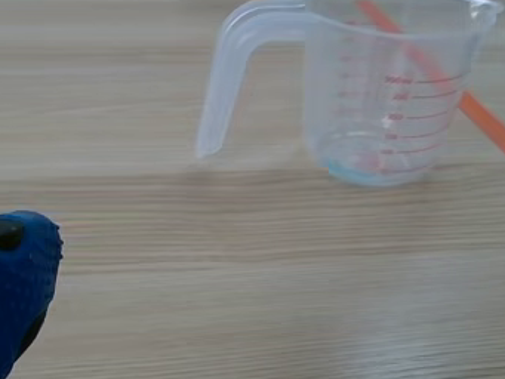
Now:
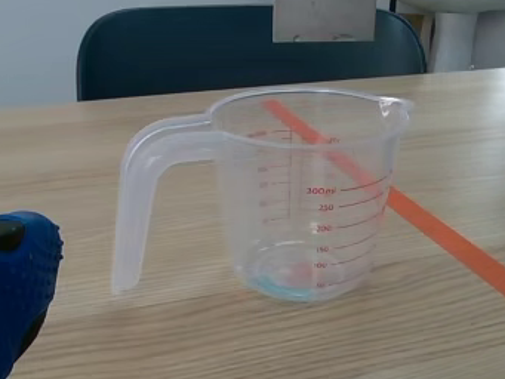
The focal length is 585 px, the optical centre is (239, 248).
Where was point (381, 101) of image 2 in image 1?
[472, 2]
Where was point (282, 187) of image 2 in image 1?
[362, 72]
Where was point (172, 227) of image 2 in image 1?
[254, 107]
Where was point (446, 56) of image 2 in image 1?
out of view
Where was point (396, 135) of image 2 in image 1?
[479, 34]
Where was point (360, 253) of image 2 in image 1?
[426, 147]
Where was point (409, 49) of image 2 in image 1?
out of view
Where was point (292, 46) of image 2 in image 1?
out of view
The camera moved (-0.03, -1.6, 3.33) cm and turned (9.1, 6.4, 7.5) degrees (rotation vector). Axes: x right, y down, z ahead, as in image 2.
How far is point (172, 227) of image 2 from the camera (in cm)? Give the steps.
Same point in image 1: (254, 107)
Lens distortion: small
Without the rotation = (254, 107) rotated by (-9.1, -6.4, -7.5) degrees = (177, 205)
Parallax in y = 205 - 227 = -22 px
Pixels from centre = 205 - 248 = -43 px
Depth = (focal length * move down - pixels from centre * move ahead) / parallax = (585 * (-1.6) - (-43) * 3.33) / (-22) = (-936 - (-143.19)) / (-22) = -792.81 / (-22) = 36.0 cm
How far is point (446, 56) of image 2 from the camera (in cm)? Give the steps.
Same point in image 1: out of view, so can't triangulate
Depth: about 220.2 cm
